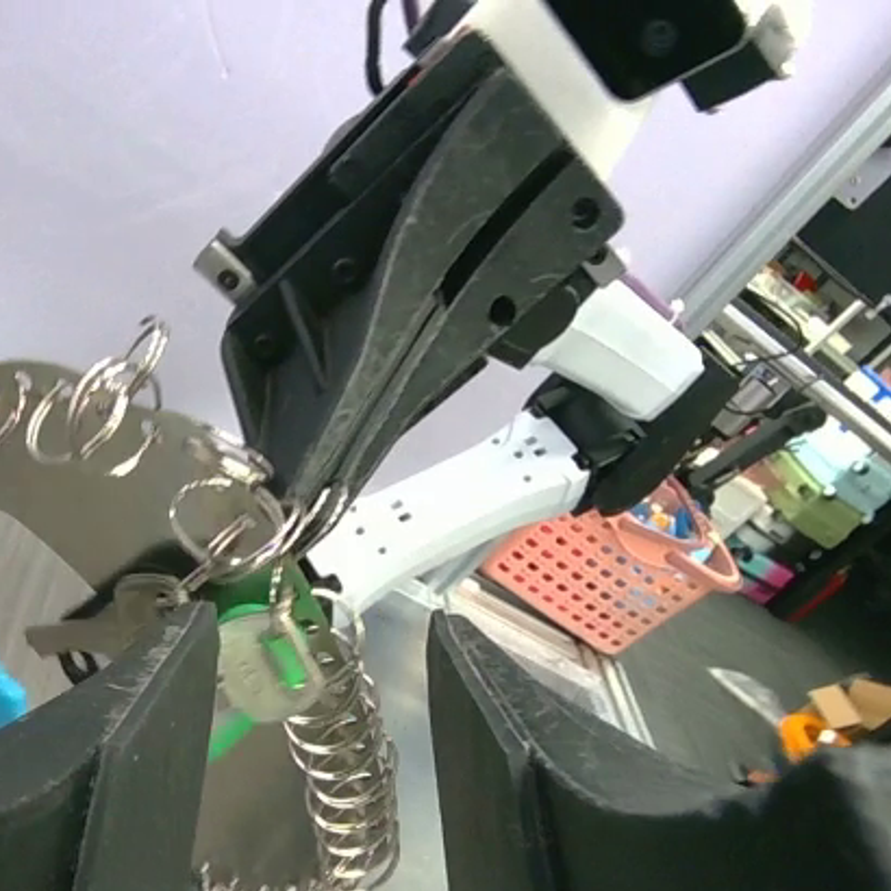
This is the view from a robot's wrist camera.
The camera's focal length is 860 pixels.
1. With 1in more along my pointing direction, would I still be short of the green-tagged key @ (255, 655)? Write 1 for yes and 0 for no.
0
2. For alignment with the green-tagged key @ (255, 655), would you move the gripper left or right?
left
